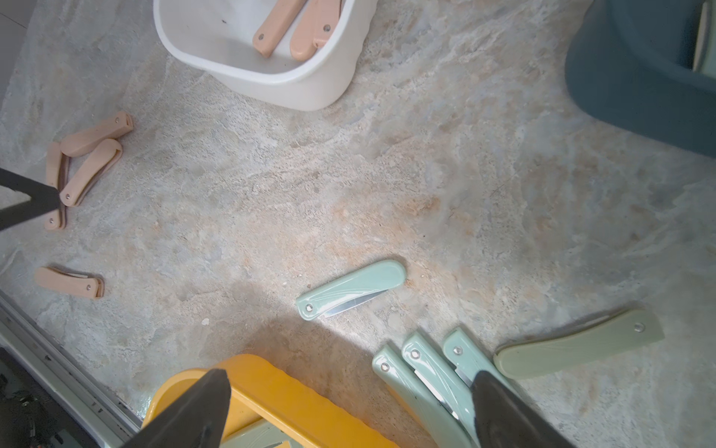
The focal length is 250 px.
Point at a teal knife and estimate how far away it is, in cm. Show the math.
Location: (349, 291)
Endpoints: (299, 313), (403, 267)
Apparent size = sqrt((403 - 299)**2 + (313 - 267)**2) = 114 px
Physical size ~ 10.0 cm
Depth = focal length * physical size / apparent size = 250 * 10.0 / 114 = 21.9 cm
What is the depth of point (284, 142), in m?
0.246
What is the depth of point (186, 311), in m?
0.267
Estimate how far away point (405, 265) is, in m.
0.214
